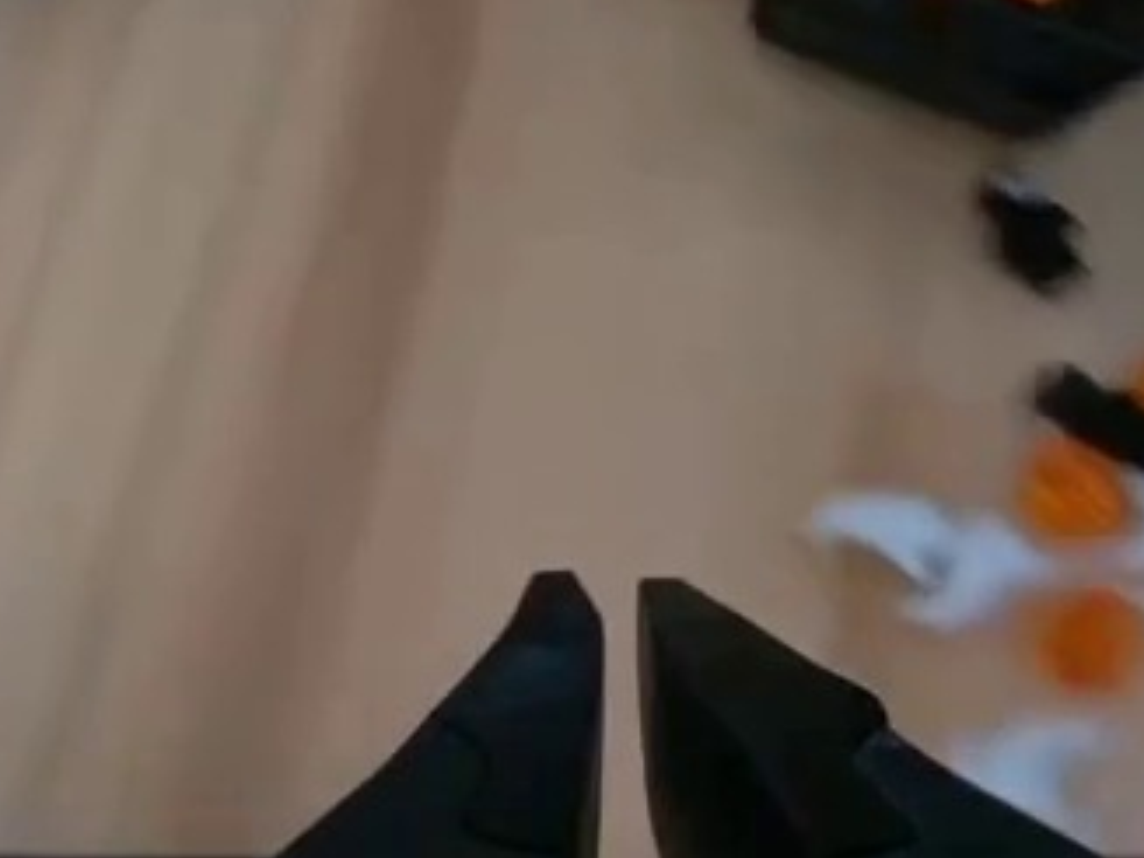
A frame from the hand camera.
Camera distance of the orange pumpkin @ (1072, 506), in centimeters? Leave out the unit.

27

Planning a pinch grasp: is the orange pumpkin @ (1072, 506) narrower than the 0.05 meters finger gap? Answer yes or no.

Yes

